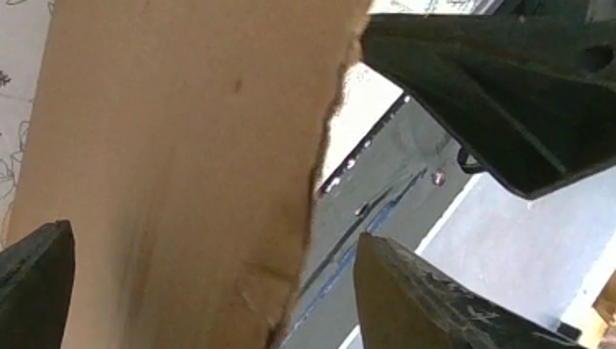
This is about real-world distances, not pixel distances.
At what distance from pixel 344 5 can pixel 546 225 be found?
0.644 metres

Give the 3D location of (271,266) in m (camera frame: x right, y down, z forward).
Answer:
(-0.006, 0.014, 0.108)

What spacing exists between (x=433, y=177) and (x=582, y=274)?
463 mm

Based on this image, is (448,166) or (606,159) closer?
(606,159)

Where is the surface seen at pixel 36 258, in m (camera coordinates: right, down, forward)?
(-0.047, 0.014, 0.117)

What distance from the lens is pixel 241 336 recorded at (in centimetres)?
11.2

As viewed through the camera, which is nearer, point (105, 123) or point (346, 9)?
point (346, 9)

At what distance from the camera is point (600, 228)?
855mm

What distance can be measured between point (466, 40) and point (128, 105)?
0.092 meters

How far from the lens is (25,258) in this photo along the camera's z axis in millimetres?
117

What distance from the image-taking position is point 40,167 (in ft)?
0.743

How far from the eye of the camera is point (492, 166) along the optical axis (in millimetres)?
227

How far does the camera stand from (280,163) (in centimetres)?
10.8

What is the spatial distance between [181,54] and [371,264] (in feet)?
0.188

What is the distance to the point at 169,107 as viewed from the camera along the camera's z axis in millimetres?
145

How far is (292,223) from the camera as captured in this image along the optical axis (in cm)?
10.6

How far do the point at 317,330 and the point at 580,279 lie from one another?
527mm

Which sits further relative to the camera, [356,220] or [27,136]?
[356,220]

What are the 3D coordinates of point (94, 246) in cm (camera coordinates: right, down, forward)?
(-5.4, 1.8, 17.3)

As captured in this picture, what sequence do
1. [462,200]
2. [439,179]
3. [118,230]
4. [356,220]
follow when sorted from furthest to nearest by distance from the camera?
[462,200]
[439,179]
[356,220]
[118,230]

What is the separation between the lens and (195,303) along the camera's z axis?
12.3 cm

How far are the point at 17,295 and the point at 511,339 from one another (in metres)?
0.070

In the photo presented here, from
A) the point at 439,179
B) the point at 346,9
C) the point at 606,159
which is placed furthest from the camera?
the point at 439,179
